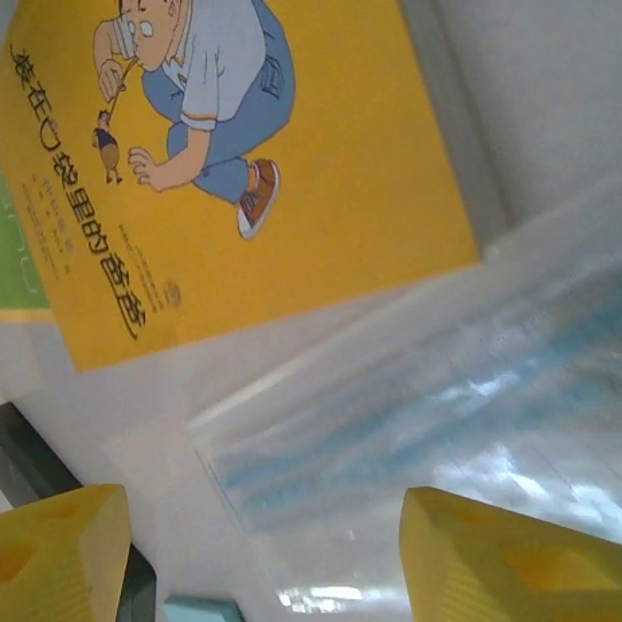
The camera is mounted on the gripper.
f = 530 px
[request] Which horizontal direction in the image must a gripper holding the black block located at (32, 457) go to deliver it to the book located at (234, 148), left or right?
[reply] Right
[request] Viewing this image upside down (turned, not mirrored), which side of the book located at (234, 148) is the black block located at (32, 457) on, right or left?
[reply] Right
[request] If you rotated this photo by 180 degrees, would the black block located at (32, 457) be the lower of the two, compared with the book located at (234, 148)?
[reply] No
